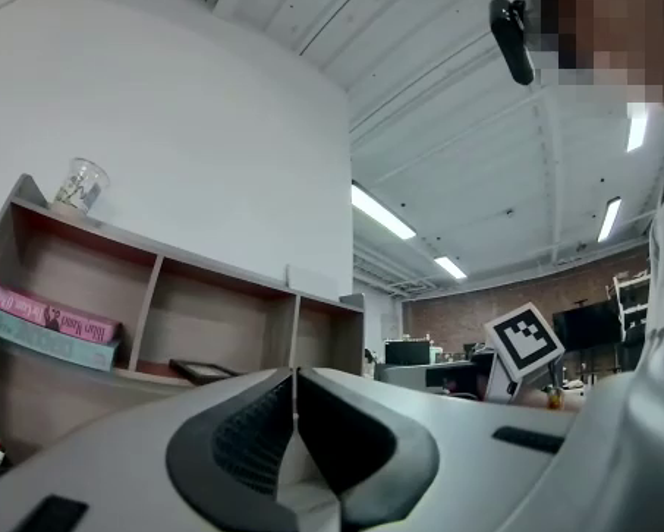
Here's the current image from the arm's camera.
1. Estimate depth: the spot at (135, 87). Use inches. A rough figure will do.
I'd say 16 in.
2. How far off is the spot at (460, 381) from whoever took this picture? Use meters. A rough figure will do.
0.19 m, roughly.
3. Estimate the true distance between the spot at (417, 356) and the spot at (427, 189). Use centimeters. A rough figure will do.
I get 188 cm.
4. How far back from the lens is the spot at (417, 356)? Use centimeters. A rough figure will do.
Around 244 cm.
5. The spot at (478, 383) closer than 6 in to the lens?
No.
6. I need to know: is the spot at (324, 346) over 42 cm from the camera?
Yes.
